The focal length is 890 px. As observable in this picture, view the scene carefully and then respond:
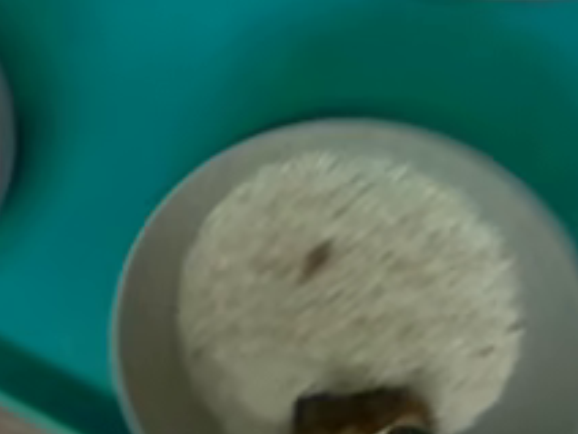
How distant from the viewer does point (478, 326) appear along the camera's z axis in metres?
0.268

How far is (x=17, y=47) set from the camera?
10.74 inches

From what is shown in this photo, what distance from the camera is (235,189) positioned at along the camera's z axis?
265 millimetres

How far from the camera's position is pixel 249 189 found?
267mm

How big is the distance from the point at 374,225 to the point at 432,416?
0.182ft

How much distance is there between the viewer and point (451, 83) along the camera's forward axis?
266 mm

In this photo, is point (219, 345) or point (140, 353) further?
point (219, 345)

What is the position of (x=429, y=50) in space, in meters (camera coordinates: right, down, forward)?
(0.039, -0.048, 0.264)

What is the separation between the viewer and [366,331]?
266 mm

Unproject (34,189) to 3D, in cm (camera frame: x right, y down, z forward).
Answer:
(-8.3, -0.8, 28.2)

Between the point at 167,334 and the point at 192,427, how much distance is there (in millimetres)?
27

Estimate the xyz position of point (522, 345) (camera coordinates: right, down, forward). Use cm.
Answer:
(6.1, 3.4, 26.3)

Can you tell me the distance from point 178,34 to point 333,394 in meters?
0.115

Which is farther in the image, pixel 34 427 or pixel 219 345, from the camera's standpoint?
pixel 34 427

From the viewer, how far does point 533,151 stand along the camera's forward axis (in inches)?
10.56

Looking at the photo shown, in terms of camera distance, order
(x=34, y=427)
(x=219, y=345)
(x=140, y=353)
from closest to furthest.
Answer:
(x=140, y=353) → (x=219, y=345) → (x=34, y=427)

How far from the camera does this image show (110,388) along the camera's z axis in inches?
11.53

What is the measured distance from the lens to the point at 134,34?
269 mm

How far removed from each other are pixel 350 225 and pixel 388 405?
0.166 feet

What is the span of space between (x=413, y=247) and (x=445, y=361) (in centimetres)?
3.4

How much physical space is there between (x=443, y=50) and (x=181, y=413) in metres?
0.128

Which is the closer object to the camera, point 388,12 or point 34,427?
point 388,12

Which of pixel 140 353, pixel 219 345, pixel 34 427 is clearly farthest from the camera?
pixel 34 427
